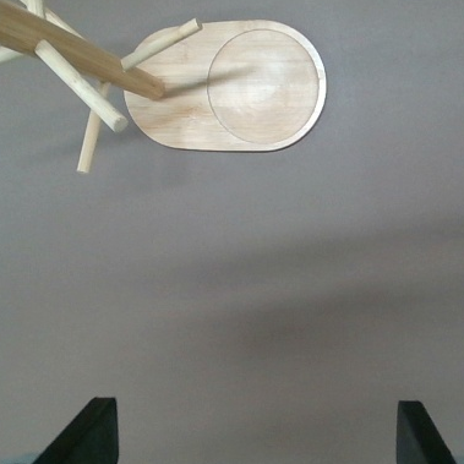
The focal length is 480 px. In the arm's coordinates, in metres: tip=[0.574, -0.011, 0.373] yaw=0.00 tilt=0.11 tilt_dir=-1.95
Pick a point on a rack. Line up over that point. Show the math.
Rack: pixel (230, 89)
Spot straight below the gripper: (293, 222)
Gap right in the image ~ -0.063 m
Gap up in the image ~ 0.145 m
Image right, in the arm's axes = (cos(yaw), sin(yaw)) = (cos(0.00), sin(0.00)) = (1.000, 0.000)
Image up, in the arm's axes = (-sin(yaw), cos(yaw)) = (0.000, 1.000)
Move = gap right * image right + gap up * image up = -0.063 * (1.000, 0.000) + 0.145 * (0.000, 1.000) = (-0.063, 0.145) m
New position = tip + move = (0.574, -0.011) + (-0.063, 0.145) = (0.511, 0.134) m
Distance to move = sqrt((-0.063)**2 + 0.145**2) = 0.158 m
Lined up before moving (within 0.02 m)? 0.158 >= 0.02, so no
